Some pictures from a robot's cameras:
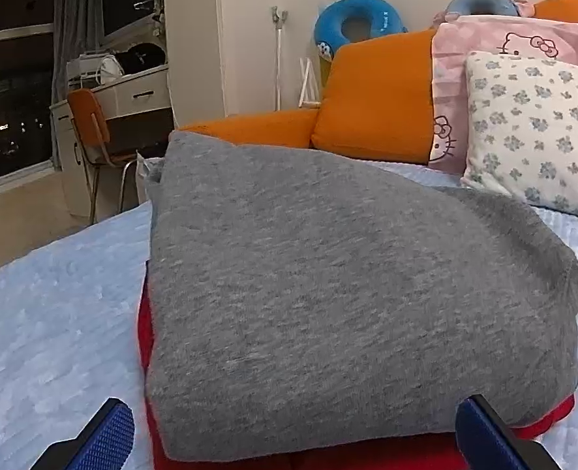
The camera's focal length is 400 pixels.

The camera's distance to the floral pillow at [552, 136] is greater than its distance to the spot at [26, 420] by 41.3 centimeters.
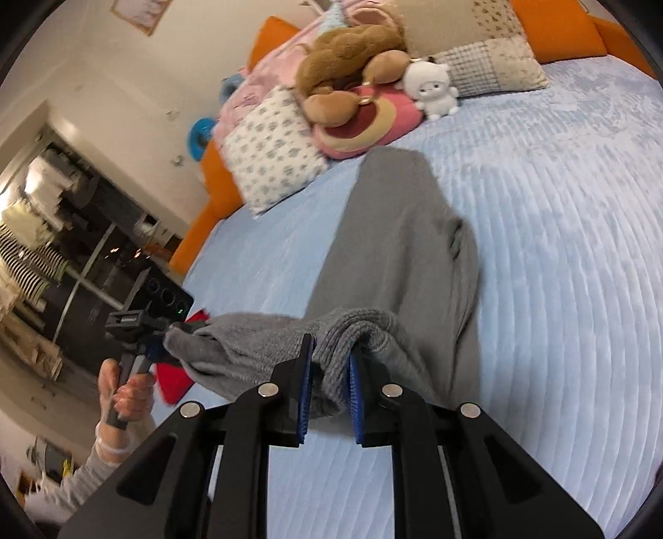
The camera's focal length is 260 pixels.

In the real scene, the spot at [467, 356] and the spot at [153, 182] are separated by 184.5 centimeters, point to point.
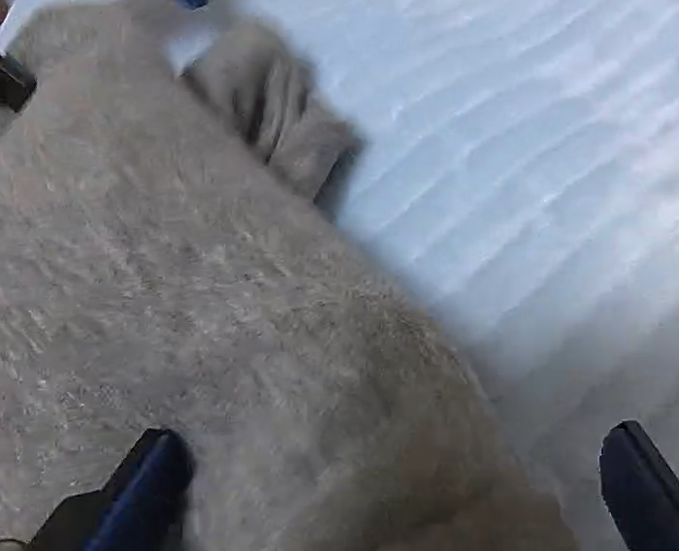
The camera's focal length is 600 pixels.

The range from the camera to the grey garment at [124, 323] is 13.1 centimeters.
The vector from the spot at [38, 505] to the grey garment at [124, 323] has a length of 4.6 centimeters.
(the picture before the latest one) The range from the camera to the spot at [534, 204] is 24.7 centimeters.
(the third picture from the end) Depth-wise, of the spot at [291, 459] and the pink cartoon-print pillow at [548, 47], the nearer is the spot at [291, 459].
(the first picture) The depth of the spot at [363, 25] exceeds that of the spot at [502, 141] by 57.2 centimeters.
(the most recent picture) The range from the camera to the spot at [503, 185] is 20.5 centimeters.
